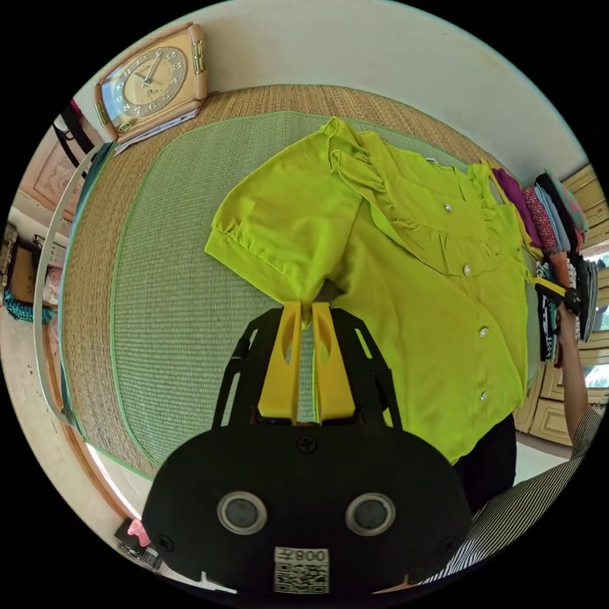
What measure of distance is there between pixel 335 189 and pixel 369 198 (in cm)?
5.3

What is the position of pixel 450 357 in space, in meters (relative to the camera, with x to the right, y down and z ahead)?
(0.233, 0.076, 0.229)

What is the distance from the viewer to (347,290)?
0.728 feet

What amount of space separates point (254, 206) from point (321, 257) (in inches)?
5.11

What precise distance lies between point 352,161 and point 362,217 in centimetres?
11.1

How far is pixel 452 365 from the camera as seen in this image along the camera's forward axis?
0.748ft

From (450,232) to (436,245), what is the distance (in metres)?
0.062

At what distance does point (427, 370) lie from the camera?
0.224 metres

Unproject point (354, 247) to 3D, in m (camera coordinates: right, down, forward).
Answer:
(0.064, -0.086, 0.228)

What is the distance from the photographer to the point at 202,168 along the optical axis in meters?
0.239

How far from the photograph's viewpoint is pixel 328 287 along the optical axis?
0.764 ft

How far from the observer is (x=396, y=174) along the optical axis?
0.252m

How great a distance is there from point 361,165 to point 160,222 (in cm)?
36.1

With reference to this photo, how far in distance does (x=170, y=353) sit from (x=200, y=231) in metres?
0.191

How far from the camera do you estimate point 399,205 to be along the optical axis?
0.247 metres

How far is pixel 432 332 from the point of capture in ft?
0.760

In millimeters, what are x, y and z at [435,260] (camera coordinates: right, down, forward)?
(218, -85, 249)

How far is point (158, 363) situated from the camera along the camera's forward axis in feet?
0.700
